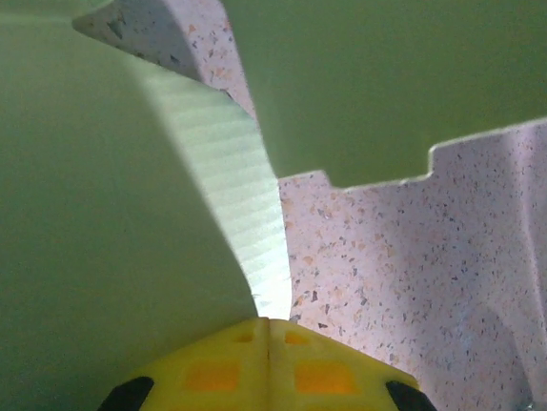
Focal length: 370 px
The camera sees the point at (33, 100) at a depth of 6.7 centimetres.
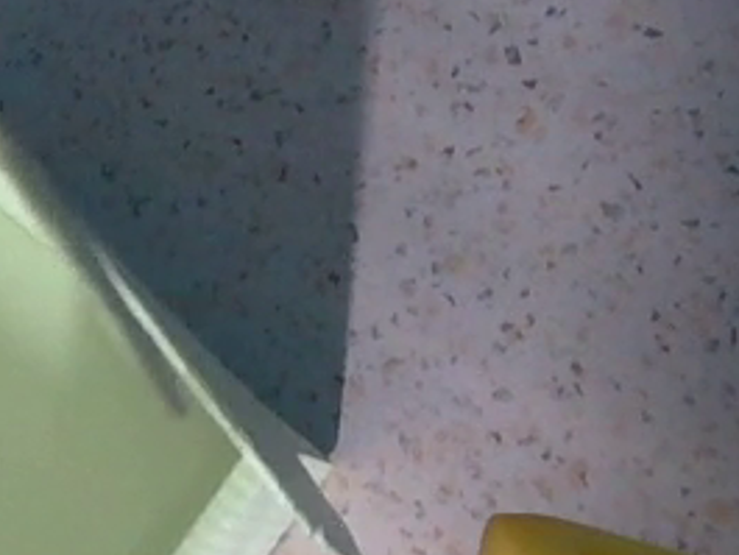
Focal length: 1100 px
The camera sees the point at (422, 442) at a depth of 22.9 centimetres.
